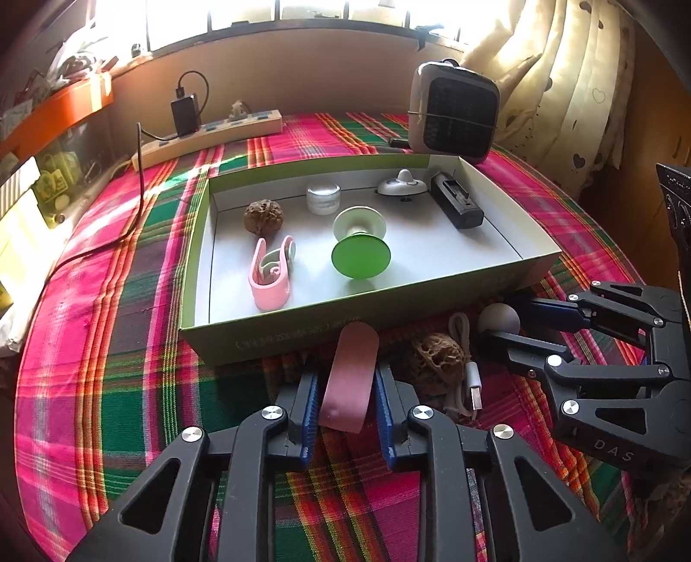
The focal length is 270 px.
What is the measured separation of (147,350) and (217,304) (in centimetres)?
5.5

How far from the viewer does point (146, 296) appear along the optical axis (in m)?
0.148

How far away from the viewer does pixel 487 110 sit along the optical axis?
0.768 ft

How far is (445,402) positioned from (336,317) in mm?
67

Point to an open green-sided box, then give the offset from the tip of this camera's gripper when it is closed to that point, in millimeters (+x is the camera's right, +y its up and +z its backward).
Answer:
[302,322], offset (-18, 23, 20)

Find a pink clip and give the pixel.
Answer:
(271, 276)

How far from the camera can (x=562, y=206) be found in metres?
0.279

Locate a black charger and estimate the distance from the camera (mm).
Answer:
(185, 114), 281 mm

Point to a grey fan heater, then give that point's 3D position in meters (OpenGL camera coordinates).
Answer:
(453,114), at (0.128, 0.213, -0.246)

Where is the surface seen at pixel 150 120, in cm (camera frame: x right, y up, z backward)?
(-41.0, 36.2, -35.4)

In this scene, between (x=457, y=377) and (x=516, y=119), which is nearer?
(x=457, y=377)

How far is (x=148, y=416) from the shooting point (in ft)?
0.332

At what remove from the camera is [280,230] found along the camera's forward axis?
18.8 cm

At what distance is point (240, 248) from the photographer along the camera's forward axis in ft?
0.573

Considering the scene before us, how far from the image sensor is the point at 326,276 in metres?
0.163

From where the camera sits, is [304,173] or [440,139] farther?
[440,139]

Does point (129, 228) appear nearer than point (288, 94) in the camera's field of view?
Yes

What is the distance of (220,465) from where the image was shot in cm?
6.0

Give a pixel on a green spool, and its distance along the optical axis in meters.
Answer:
(360, 246), 0.142 meters

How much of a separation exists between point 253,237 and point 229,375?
10.2 cm

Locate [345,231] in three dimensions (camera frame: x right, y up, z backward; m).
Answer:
(0.000, 0.038, -0.161)

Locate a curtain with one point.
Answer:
[574, 82]

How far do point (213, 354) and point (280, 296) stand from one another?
4.7 cm
